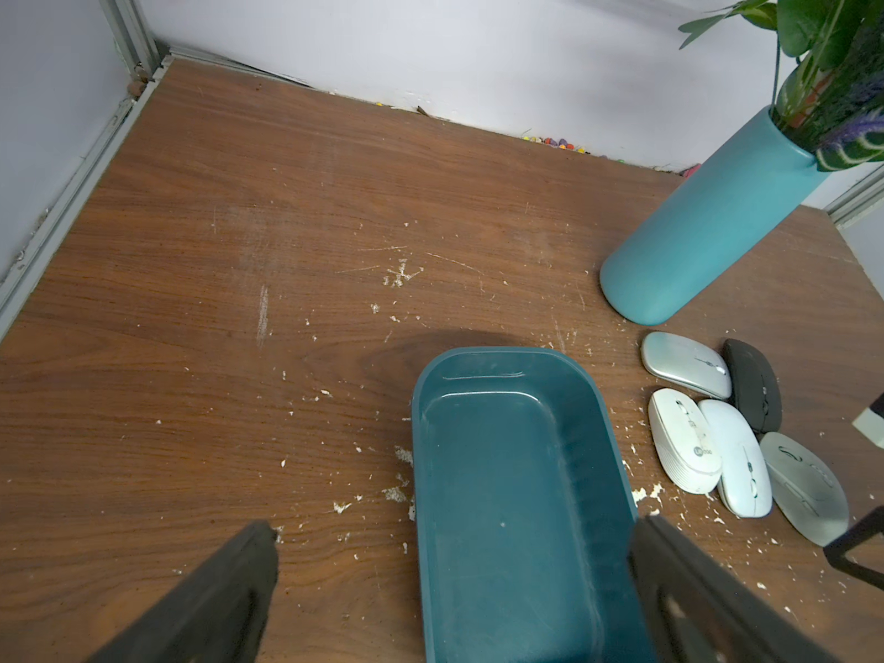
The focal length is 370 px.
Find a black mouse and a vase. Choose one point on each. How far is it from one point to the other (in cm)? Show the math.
Black mouse: pixel (757, 394), depth: about 42.0 cm
Vase: pixel (757, 178), depth: about 29.6 cm
Offset in the image plane: about 21.0 cm
Depth offset = 42.0 - 29.6 = 12.4 cm
Straight-line distance = sqrt(offset in the image plane^2 + depth offset^2) = sqrt(21.0^2 + 12.4^2) = 24.4 cm
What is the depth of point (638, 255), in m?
0.401
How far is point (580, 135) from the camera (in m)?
0.598
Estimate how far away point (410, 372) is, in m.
0.352
